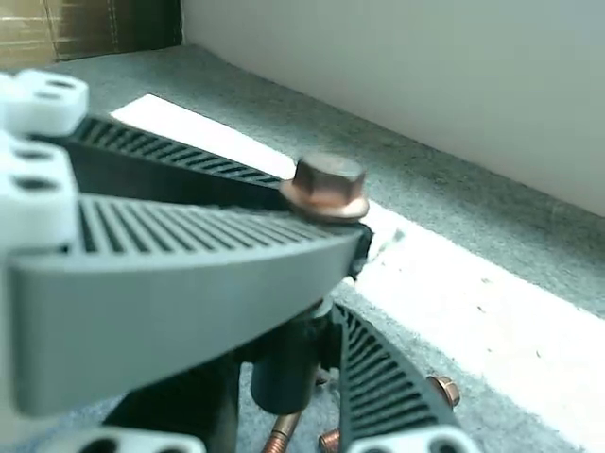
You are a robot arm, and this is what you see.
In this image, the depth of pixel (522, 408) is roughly 22.9cm.
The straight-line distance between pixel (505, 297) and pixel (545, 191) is 18.5cm.
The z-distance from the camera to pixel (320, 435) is 20.2cm.
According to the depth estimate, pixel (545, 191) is 42.9cm from the camera.
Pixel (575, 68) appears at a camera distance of 37.1cm.
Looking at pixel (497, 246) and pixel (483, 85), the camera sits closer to pixel (497, 246).
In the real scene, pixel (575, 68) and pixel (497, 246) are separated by 17.5cm, point to point.
